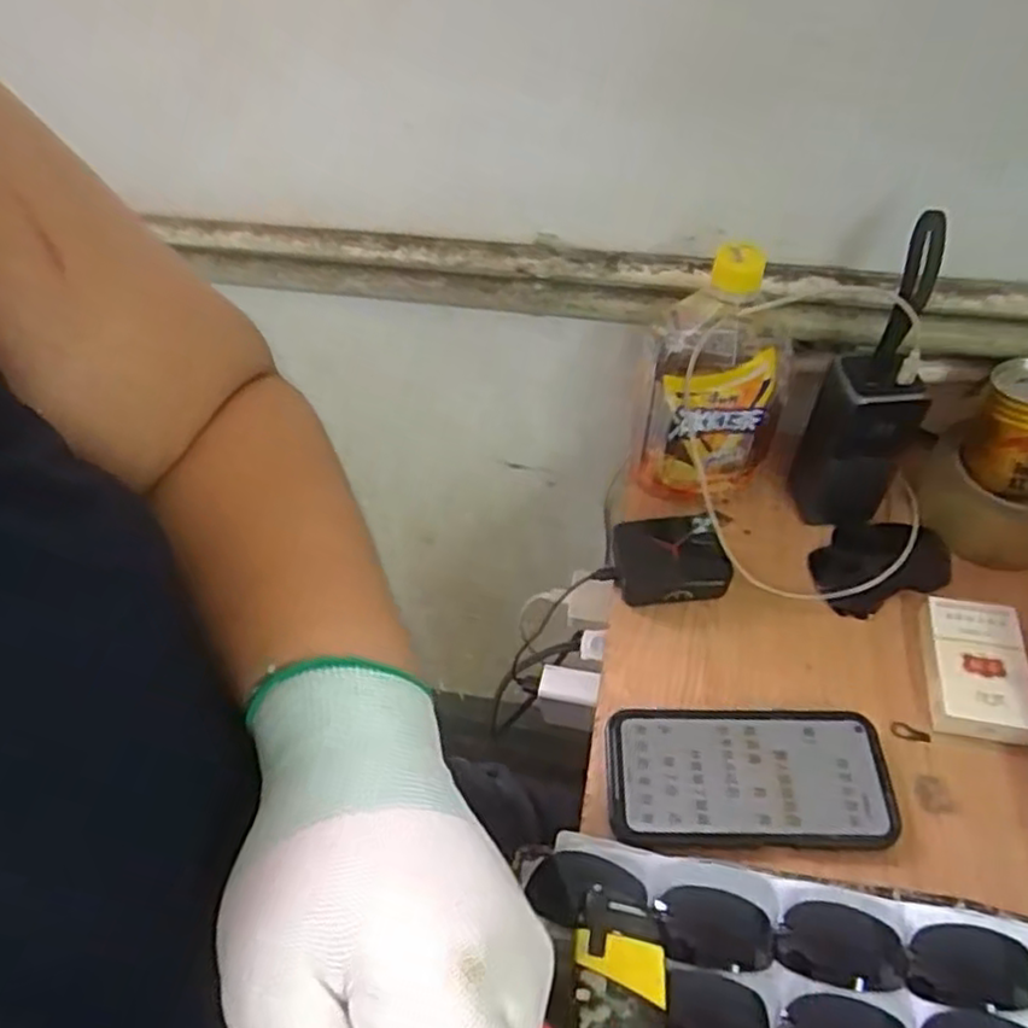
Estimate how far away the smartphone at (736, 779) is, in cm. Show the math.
Opposite edges: (607, 779), (890, 779)
Actual size parallel to the image plane ≈ 16.9 cm
Size in the image = 890 − 607 = 283 px
Focal length ≈ 810 px
Depth = focal length × actual size ÷ size in the image = 810 × 16.9 ÷ 283 = 48.4 cm
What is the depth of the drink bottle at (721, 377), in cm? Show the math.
Opposite edges: (729, 243), (688, 497)
Actual size parallel to the image plane ≈ 17.9 cm
Size in the image = √((729 − 688)² + (497 − 243)²) = 257 px
Depth = focal length × actual size ÷ size in the image = 810 × 17.9 ÷ 257 = 56.4 cm
